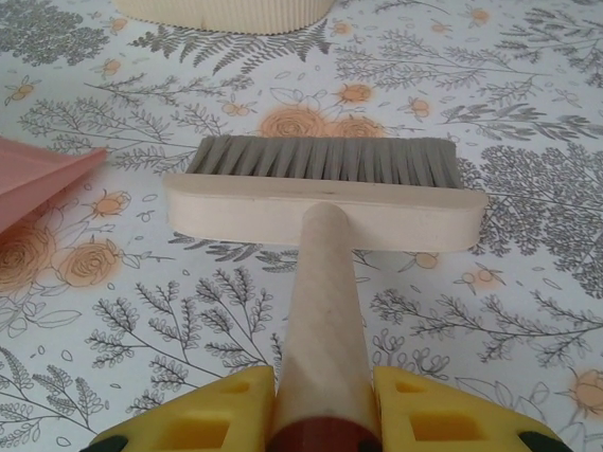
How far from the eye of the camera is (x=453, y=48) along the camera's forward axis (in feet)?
1.03

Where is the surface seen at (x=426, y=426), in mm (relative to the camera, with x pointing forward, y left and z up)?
(71, -22, -35)

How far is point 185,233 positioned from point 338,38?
0.22 m

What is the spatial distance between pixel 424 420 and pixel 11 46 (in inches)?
15.95

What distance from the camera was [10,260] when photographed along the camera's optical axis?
8.76 inches

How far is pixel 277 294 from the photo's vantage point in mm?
206

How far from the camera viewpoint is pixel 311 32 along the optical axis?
1.092ft

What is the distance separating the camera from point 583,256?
210 mm

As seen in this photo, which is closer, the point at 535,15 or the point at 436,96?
the point at 436,96

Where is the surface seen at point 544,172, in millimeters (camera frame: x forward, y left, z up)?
(243, -147, 33)

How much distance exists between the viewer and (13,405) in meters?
0.18

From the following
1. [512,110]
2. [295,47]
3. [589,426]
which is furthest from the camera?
[295,47]

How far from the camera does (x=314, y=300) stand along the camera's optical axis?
11.5cm

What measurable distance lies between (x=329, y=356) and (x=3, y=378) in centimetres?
17.4

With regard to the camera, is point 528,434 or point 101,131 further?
point 101,131

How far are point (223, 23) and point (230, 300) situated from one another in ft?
0.76

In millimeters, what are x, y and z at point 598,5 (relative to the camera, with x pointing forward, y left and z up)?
(343, -254, 188)

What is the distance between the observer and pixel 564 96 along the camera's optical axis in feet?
0.92

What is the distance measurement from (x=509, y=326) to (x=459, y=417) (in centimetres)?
13.9

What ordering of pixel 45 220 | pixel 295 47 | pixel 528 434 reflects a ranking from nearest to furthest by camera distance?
pixel 528 434
pixel 45 220
pixel 295 47

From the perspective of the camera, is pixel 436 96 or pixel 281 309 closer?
pixel 281 309

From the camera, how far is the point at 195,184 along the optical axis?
0.635 feet

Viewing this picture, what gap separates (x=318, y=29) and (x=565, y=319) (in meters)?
0.27
